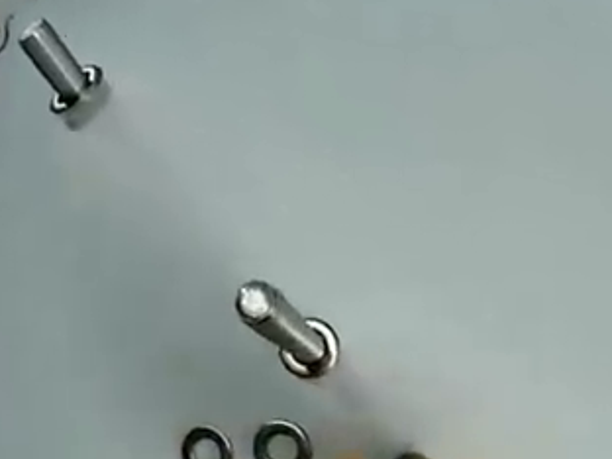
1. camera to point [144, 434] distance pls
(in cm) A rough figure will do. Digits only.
13
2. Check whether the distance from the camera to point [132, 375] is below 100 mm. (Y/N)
N
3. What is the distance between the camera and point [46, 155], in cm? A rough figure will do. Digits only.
21
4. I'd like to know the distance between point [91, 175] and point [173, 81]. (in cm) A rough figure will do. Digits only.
6
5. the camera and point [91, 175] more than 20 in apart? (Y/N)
N
